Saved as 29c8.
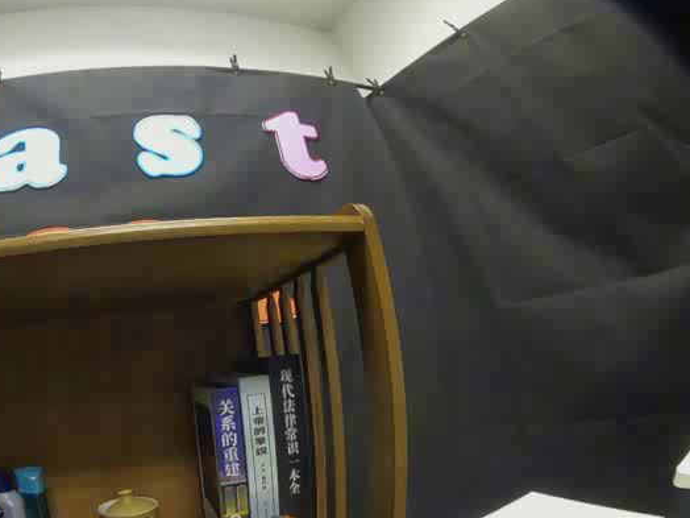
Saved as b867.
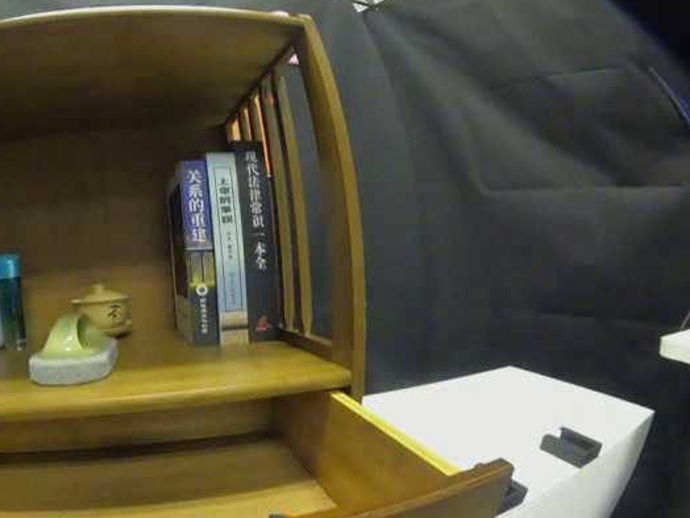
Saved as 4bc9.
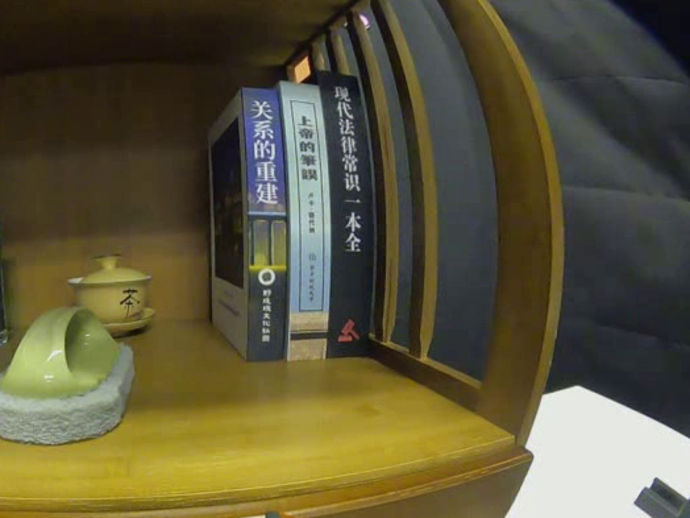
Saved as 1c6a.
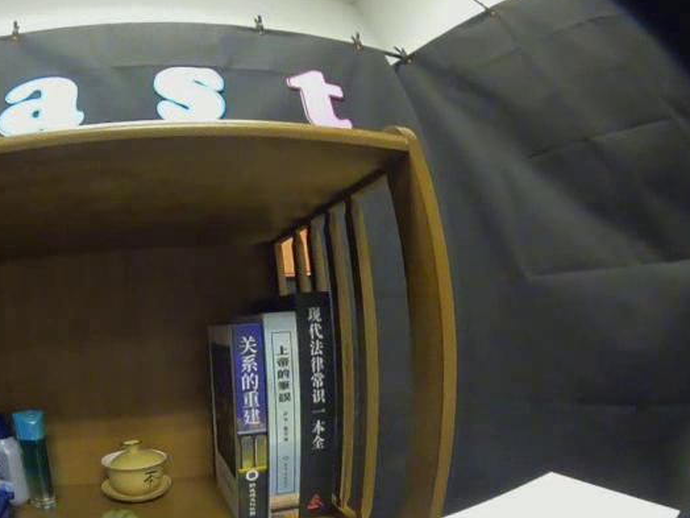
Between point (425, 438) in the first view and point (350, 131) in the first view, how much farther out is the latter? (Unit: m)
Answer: 0.441
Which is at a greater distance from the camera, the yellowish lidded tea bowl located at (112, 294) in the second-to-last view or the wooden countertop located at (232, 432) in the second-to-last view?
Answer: yellowish lidded tea bowl
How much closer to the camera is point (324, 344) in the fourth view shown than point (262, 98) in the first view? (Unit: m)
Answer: 1.005
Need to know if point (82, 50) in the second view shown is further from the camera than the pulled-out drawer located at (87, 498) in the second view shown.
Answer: Yes.
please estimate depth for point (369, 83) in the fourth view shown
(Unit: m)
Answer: 1.491
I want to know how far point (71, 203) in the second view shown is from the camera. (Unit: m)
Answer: 0.573
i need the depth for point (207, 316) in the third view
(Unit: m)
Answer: 0.488
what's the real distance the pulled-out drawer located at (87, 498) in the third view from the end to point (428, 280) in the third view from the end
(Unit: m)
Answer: 1.084
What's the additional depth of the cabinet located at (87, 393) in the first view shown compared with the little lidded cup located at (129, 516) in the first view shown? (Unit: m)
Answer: 0.109
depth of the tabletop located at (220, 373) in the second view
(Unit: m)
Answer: 0.354
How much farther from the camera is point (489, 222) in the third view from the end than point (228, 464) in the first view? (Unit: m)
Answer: 0.914
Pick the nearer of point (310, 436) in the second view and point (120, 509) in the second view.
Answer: point (120, 509) in the second view
